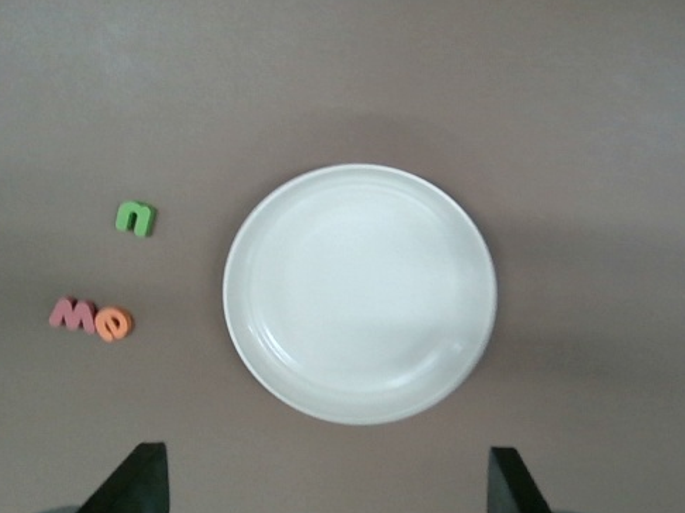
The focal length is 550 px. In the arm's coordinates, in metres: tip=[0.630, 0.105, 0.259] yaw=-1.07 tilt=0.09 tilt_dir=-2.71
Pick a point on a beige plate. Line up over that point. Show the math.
Beige plate: at (358, 292)
Spot straight below the gripper: (352, 270)
Gap right in the image: about 0.004 m
Gap up in the image: about -0.017 m
Image right, in the arm's axes = (cos(yaw), sin(yaw)) = (cos(-1.07), sin(-1.07)) = (0.480, -0.877)
Image up, in the arm's axes = (-sin(yaw), cos(yaw)) = (0.877, 0.480)
Move = gap right * image right + gap up * image up = 0.004 * (0.480, -0.877) + (-0.017) * (0.877, 0.480) = (-0.013, -0.012) m
New position = tip + move = (0.630, 0.105) + (-0.013, -0.012) = (0.617, 0.093) m
Length of the move = sqrt((-0.013)^2 + (-0.012)^2) = 0.018 m
Lined up to begin with (within 0.02 m)? 0.018 < 0.02, so yes
